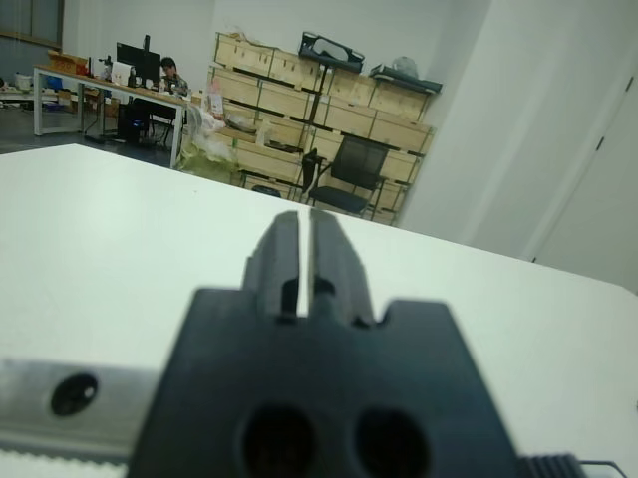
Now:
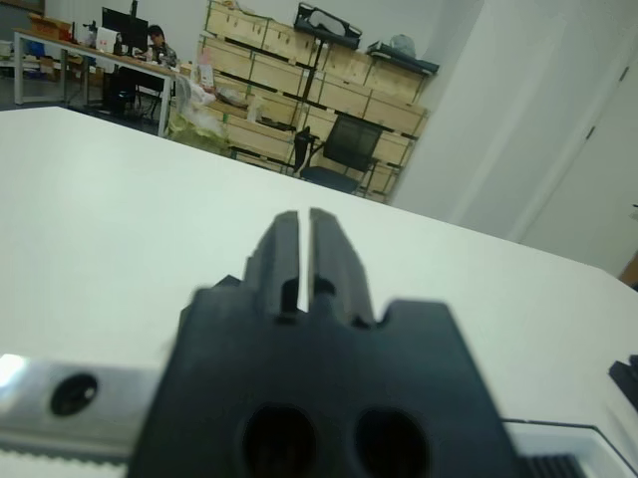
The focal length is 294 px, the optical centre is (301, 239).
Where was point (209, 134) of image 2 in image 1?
[220, 160]
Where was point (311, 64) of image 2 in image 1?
[316, 88]
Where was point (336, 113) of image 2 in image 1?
[342, 134]
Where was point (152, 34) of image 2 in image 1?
[164, 66]
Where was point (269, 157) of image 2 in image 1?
[278, 179]
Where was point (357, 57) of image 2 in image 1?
[360, 80]
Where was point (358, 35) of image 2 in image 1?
[361, 59]
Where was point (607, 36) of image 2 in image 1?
[610, 48]
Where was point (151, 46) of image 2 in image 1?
[163, 77]
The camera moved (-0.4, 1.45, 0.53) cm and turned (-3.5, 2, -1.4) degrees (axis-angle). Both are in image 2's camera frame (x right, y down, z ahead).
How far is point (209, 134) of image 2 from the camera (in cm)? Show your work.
In image 1: (220, 160)
Lens distortion: small
With the camera's turn undone = (220, 160) rotated by (3.5, -2, 1.4) degrees = (209, 137)
Shift in y = 137 − 134 = 3 px, too small to triangulate
Estimated depth ≈ 211.1 cm
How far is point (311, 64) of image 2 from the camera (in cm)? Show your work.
In image 1: (316, 88)
Lens distortion: small
With the camera's turn undone = (316, 88) rotated by (3.5, -2, 1.4) degrees = (310, 65)
Shift in x = 310 − 311 = -1 px, too small to triangulate
Estimated depth ≈ 255.6 cm
